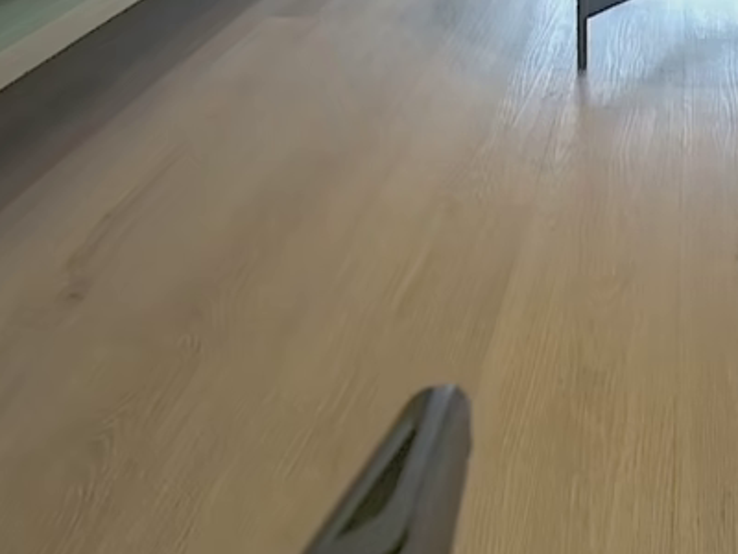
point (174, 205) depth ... 1215 mm.
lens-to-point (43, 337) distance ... 1033 mm.
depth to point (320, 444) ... 835 mm.
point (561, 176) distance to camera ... 1162 mm.
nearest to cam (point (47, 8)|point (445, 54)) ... Point (47, 8).
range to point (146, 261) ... 1124 mm.
